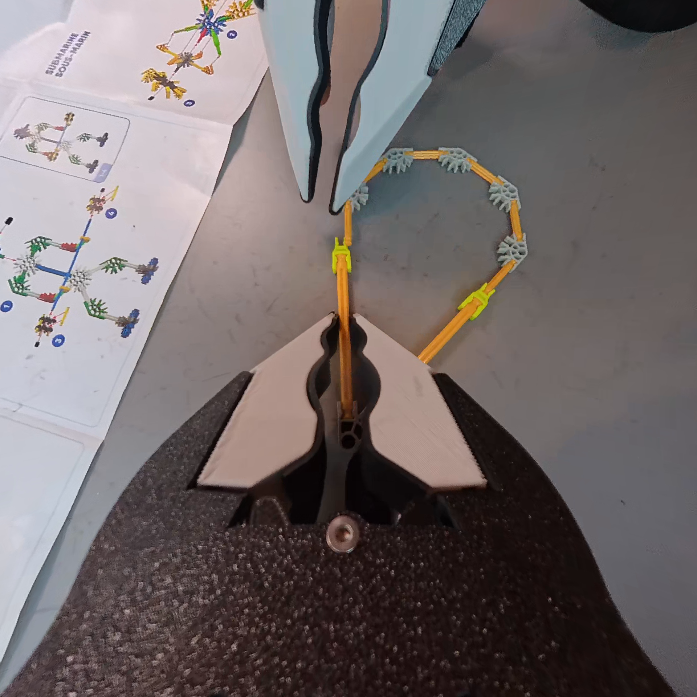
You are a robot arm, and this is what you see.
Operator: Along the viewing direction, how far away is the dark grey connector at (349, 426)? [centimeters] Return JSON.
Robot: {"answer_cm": 14.3}
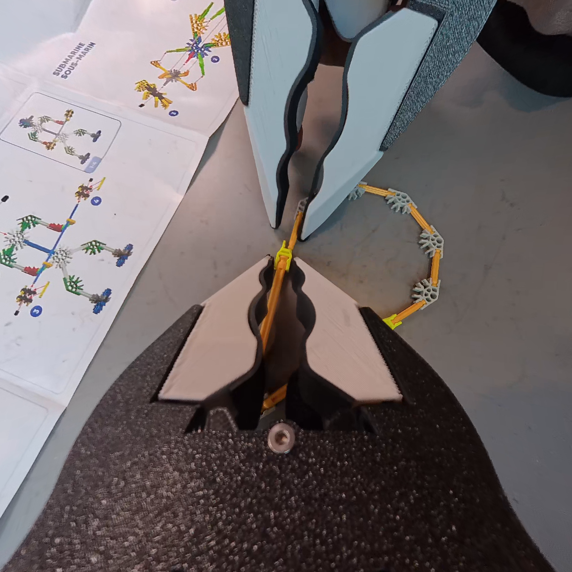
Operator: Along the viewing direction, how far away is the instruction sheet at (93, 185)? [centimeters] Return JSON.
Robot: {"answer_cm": 16.5}
